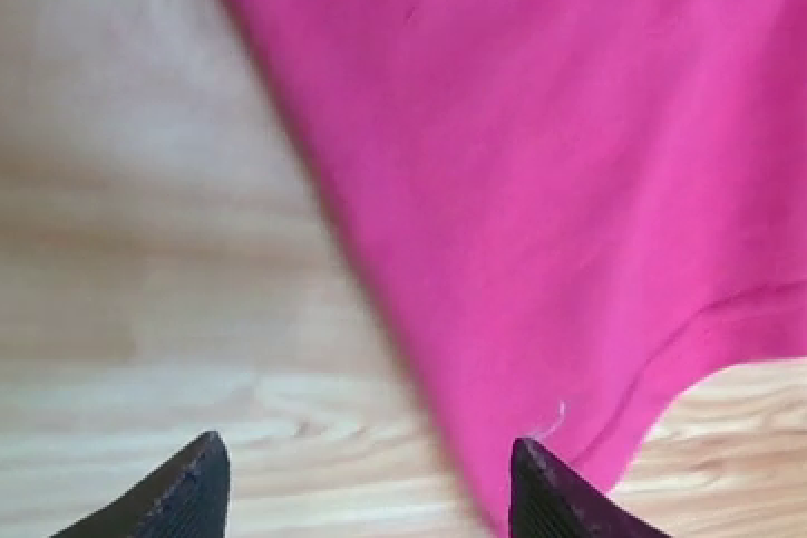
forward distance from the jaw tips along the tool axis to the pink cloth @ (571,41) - 9 cm
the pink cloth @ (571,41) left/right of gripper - right
